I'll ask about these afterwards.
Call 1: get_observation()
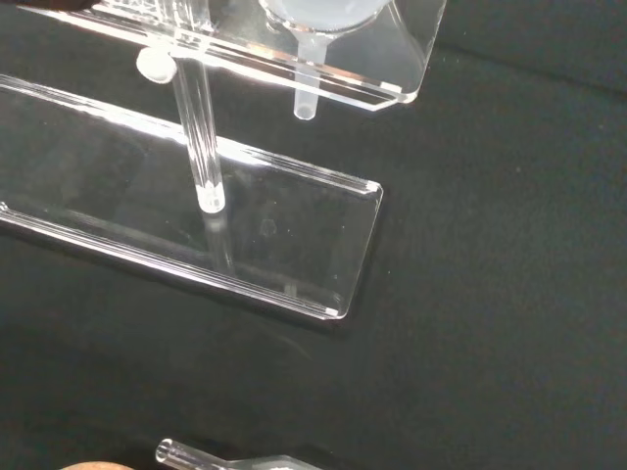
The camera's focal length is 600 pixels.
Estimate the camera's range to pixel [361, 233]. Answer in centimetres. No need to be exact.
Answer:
Approx. 37 cm
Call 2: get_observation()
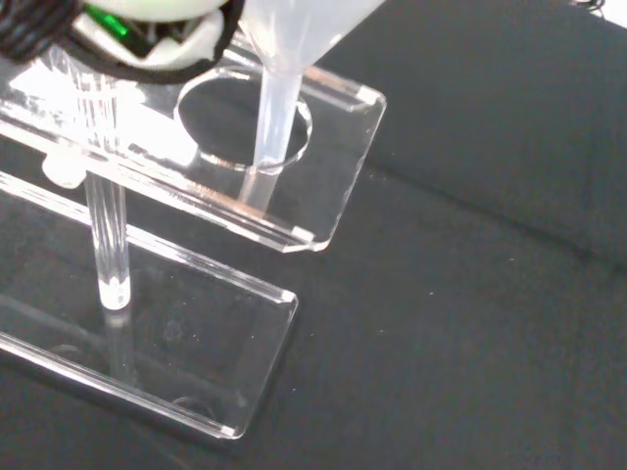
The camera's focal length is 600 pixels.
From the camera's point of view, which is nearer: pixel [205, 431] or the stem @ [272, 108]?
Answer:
The stem @ [272, 108]
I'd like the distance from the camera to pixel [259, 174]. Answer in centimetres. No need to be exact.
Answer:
Approx. 19 cm
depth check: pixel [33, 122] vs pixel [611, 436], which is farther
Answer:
Pixel [611, 436]
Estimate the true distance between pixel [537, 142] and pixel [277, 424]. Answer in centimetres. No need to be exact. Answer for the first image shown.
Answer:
Approx. 26 cm
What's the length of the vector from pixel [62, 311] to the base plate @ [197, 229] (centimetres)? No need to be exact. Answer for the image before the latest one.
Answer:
Approx. 9 cm
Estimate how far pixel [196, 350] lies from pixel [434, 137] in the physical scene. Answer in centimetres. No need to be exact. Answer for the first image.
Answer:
Approx. 21 cm
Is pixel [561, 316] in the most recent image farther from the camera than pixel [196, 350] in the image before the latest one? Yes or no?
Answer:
Yes
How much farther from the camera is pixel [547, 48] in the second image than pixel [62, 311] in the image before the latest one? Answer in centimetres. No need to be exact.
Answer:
26 cm
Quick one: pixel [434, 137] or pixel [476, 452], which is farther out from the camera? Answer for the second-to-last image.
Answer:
Pixel [434, 137]
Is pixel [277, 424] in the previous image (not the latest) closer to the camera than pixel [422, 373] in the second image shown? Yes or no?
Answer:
Yes
